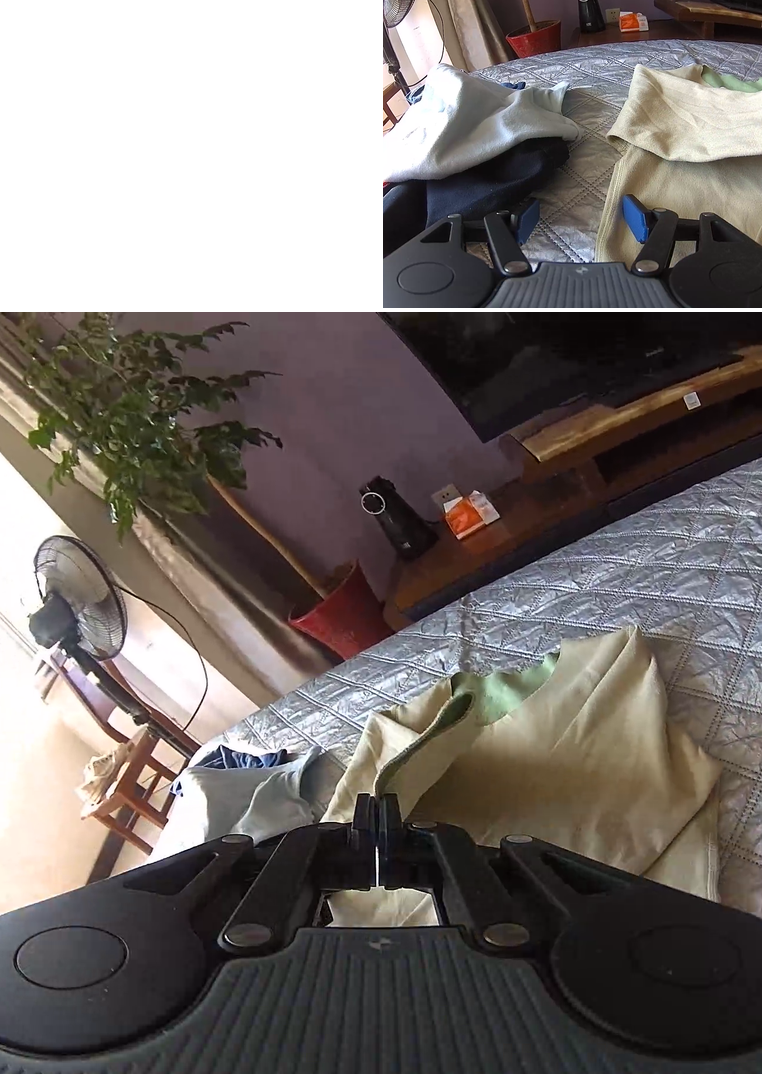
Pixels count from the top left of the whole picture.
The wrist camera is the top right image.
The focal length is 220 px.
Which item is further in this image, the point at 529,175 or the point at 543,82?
the point at 543,82

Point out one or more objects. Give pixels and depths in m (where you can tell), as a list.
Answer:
- pale blue garment (463, 126): 0.182 m
- cream sweatshirt (717, 162): 0.162 m
- fan (389, 4)
- grey quilted bed (600, 66): 0.350 m
- red plant pot (534, 40): 0.832 m
- TV bench (731, 12): 0.623 m

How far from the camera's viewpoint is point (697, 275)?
50 millimetres

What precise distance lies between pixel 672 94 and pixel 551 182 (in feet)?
0.541

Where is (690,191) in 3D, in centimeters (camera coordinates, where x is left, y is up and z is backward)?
(-9.2, -2.9, -15.5)

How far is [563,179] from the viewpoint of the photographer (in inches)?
7.86

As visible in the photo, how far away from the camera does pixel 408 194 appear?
0.163 meters

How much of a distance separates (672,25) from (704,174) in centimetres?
109.0

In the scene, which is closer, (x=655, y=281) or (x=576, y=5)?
(x=655, y=281)

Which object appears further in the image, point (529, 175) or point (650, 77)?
point (650, 77)

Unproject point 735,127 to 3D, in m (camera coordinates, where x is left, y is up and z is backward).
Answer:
(-0.153, 0.025, -0.168)

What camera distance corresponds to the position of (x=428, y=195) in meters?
0.162

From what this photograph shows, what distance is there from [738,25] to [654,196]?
1.127 m

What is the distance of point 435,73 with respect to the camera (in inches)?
8.96

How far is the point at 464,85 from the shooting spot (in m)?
0.195

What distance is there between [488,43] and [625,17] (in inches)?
25.96

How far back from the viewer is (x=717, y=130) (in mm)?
174

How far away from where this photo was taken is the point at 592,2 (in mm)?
876
